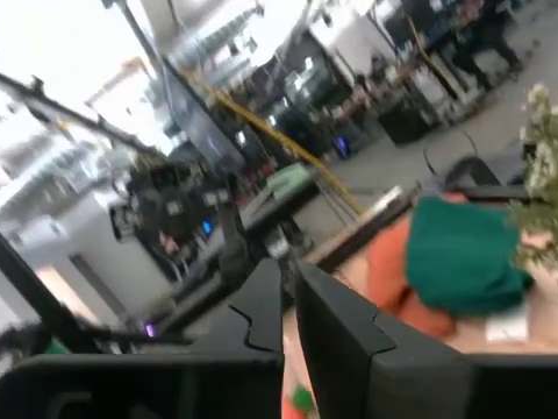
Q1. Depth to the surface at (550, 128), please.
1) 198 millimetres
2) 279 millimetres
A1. 1

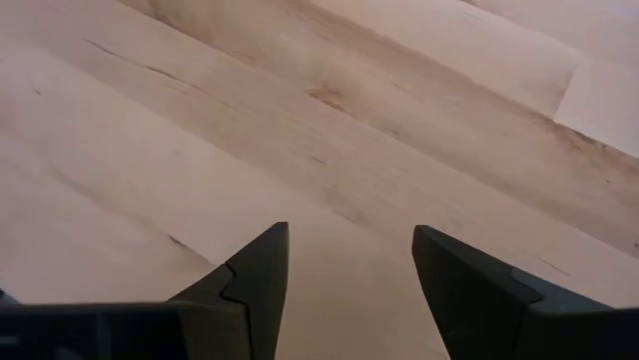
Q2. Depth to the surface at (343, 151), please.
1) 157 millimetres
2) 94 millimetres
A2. 1

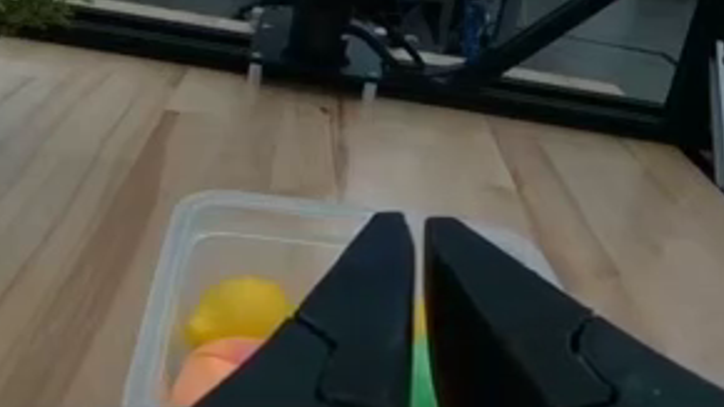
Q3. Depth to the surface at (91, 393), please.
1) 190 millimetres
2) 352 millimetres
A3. 2

